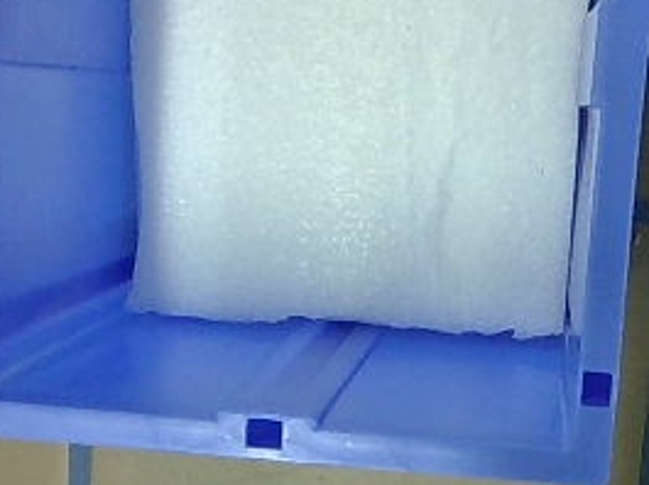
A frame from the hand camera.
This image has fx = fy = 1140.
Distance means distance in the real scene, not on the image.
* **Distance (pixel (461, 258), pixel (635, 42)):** 14.1 centimetres.
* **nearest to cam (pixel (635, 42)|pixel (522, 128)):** Pixel (635, 42).
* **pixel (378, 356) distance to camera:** 40.6 centimetres.
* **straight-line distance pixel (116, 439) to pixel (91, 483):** 16.8 centimetres.
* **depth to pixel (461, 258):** 42.5 centimetres.
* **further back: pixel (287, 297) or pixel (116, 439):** Pixel (287, 297).
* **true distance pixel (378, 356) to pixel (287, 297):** 5.0 centimetres.
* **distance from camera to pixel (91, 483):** 50.0 centimetres.
